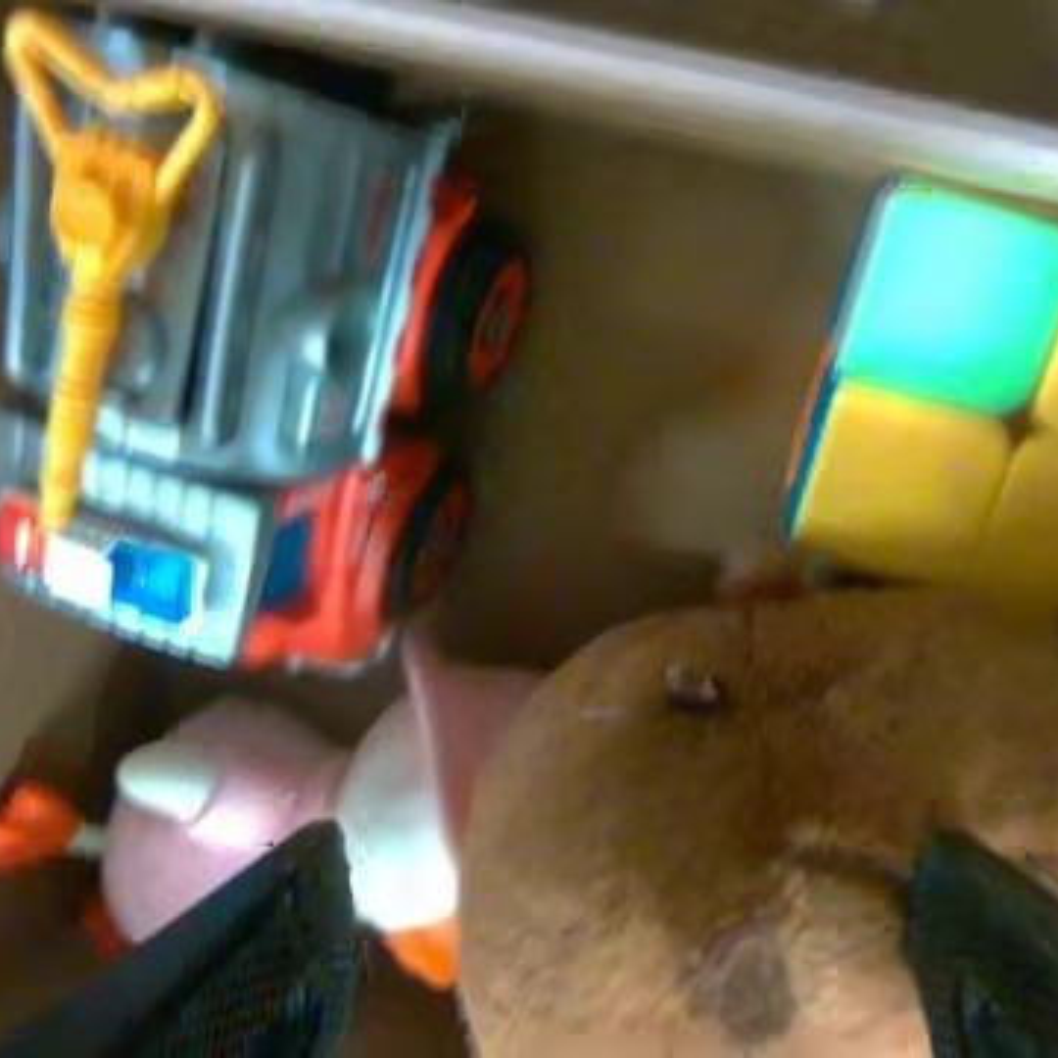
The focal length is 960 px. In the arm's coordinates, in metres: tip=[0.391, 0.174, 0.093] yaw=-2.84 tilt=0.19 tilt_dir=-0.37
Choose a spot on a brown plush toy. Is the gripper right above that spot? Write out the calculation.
Brown plush toy: pixel (745, 753)
Spot straight below the gripper: (647, 842)
Offset right in the image ≈ 0.009 m
Offset up in the image ≈ 0.007 m
Image right, in the arm's axes = (cos(yaw), sin(yaw)) = (cos(-2.84), sin(-2.84)) = (-0.955, -0.297)
Image up, in the arm's axes = (-sin(yaw), cos(yaw)) = (0.297, -0.955)
Move = offset right × image right + offset up × image up = 0.009 × (-0.955, -0.297) + 0.007 × (0.297, -0.955) = (-0.007, -0.009) m
Goal = tip + move = (0.391, 0.174) + (-0.007, -0.009) = (0.384, 0.165) m
Length of the move = √((-0.007)² + (-0.009)²) = 0.011 m
Lined up (within 0.02 m)? 0.011 < 0.02, so yes
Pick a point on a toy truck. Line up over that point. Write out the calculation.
Toy truck: pixel (268, 277)
Spot straight below the gripper: (647, 842)
Offset right in the image ≈ -0.052 m
Offset up in the image ≈ 0.056 m
Image right, in the arm's axes = (cos(yaw), sin(yaw)) = (cos(-2.84), sin(-2.84)) = (-0.955, -0.297)
Image up, in the arm's axes = (-sin(yaw), cos(yaw)) = (0.297, -0.955)
Move = offset right × image right + offset up × image up = -0.052 × (-0.955, -0.297) + 0.056 × (0.297, -0.955) = (0.066, -0.038) m
Goal = tip + move = (0.391, 0.174) + (0.066, -0.038) = (0.457, 0.136) m
Length of the move = √(0.066² + (-0.038)²) = 0.076 m
Lined up already (within 0.02 m)? 0.076 ≥ 0.02, so no
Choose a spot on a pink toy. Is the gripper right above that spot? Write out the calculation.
Pink toy: pixel (242, 777)
Spot straight below the gripper: (647, 842)
Offset right in the image ≈ -0.085 m
Offset up in the image ≈ -0.036 m (measured in the arm's xy plane; from this camera angle, the point appears above the landing spot)
Image right, in the arm's axes = (cos(yaw), sin(yaw)) = (cos(-2.84), sin(-2.84)) = (-0.955, -0.297)
Image up, in the arm's axes = (-sin(yaw), cos(yaw)) = (0.297, -0.955)
Move = offset right × image right + offset up × image up = -0.085 × (-0.955, -0.297) + (-0.036) × (0.297, -0.955) = (0.070, 0.060) m
Goal = tip + move = (0.391, 0.174) + (0.070, 0.060) = (0.461, 0.234) m
Length of the move = √(0.070² + 0.060²) = 0.092 m
Lined up (within 0.02 m)? 0.092 ≥ 0.02, so no
